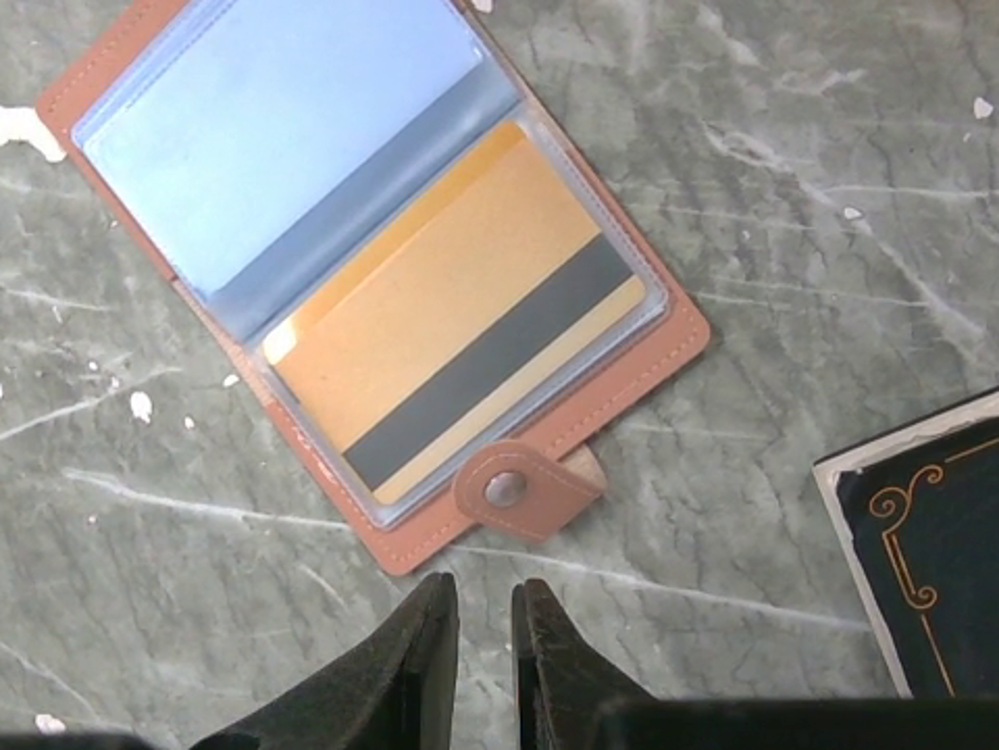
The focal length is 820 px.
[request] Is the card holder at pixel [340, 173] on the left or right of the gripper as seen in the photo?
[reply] left
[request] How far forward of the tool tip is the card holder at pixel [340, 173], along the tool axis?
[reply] 10.8 cm
